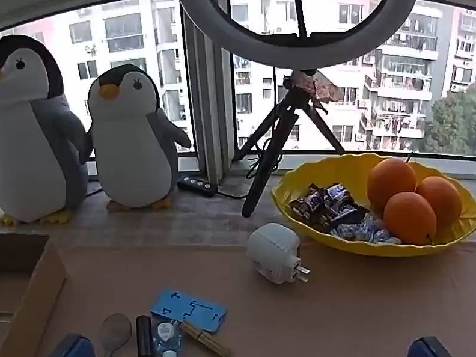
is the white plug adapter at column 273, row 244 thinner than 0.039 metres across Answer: no
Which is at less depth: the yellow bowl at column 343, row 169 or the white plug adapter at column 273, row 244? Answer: white plug adapter
